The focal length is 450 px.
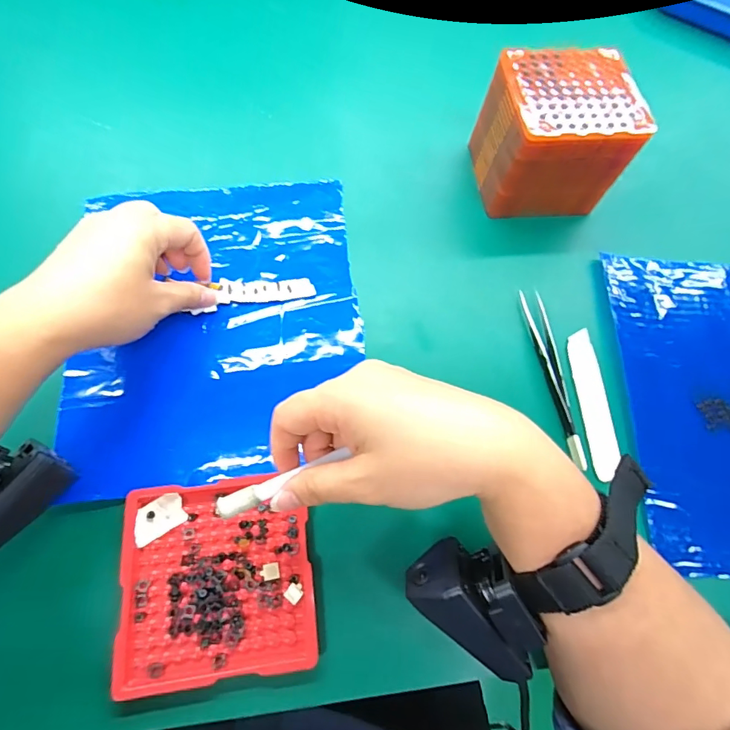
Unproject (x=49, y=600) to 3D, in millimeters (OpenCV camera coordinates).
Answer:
(-167, 125, 240)

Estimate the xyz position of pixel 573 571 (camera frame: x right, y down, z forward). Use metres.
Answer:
(0.089, 0.088, 0.192)

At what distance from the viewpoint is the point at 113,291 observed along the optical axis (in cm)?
23.3

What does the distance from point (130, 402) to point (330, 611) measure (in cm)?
18.2

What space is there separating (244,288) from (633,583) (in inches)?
10.96

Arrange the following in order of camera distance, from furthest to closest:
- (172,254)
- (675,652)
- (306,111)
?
1. (306,111)
2. (172,254)
3. (675,652)

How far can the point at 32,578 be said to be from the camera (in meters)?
0.245

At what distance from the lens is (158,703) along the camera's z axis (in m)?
0.227

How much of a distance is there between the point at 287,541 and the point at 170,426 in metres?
0.112

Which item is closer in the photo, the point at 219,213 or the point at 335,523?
the point at 335,523

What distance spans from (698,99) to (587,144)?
0.279 m

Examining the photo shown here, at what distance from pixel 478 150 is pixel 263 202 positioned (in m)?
0.177

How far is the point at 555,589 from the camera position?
19.4 cm

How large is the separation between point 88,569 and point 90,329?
5.10 inches

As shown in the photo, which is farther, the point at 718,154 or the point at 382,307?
the point at 718,154

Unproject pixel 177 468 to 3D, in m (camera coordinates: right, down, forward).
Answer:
(-0.123, 0.068, 0.298)

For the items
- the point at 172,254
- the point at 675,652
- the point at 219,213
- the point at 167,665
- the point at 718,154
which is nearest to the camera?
the point at 675,652

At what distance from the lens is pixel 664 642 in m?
0.188

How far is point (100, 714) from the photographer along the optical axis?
220 mm

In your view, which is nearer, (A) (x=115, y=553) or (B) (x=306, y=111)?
(A) (x=115, y=553)

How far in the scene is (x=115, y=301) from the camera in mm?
234

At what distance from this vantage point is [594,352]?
1.042 feet

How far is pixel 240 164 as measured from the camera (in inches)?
20.21
